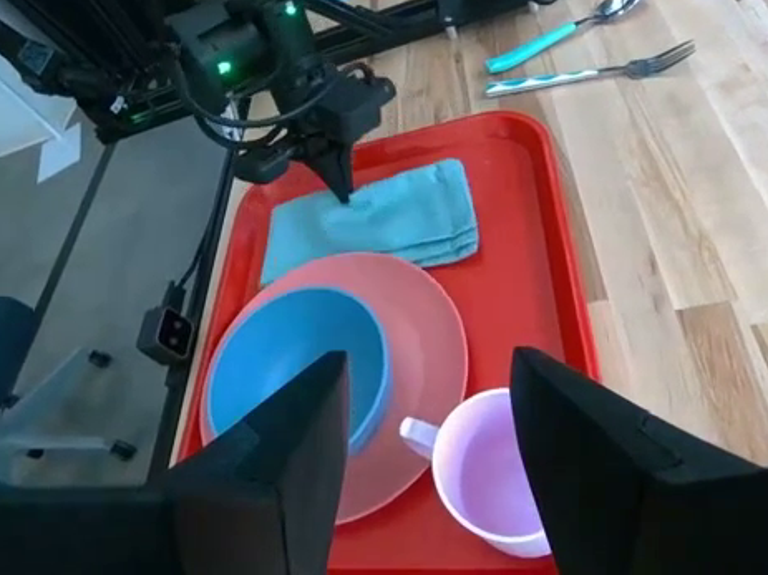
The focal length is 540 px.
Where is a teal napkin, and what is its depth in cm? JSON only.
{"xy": [408, 219], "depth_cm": 53.6}
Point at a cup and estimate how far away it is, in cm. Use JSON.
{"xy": [468, 448], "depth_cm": 34.5}
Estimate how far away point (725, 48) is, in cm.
52.8
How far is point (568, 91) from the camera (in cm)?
57.1
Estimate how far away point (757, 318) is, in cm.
37.8
